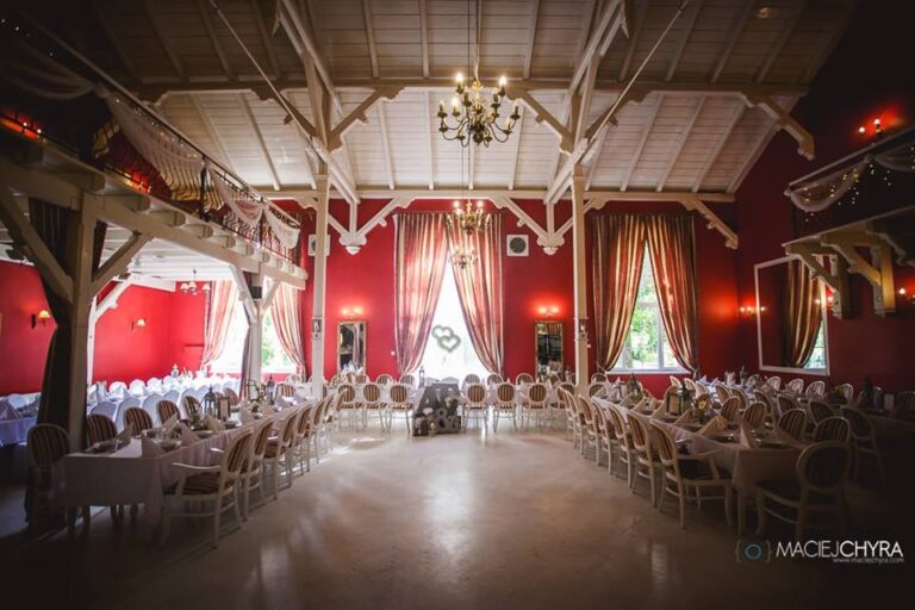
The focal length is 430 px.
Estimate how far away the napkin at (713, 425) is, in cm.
469.1
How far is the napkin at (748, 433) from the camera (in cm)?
410.4
